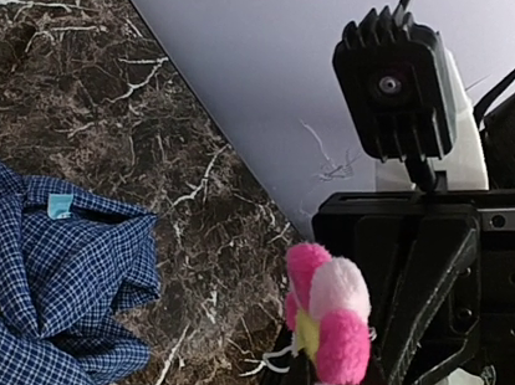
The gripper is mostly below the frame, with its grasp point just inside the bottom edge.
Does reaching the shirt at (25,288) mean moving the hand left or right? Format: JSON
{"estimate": "left"}
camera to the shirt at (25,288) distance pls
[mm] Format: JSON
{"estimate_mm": 215}
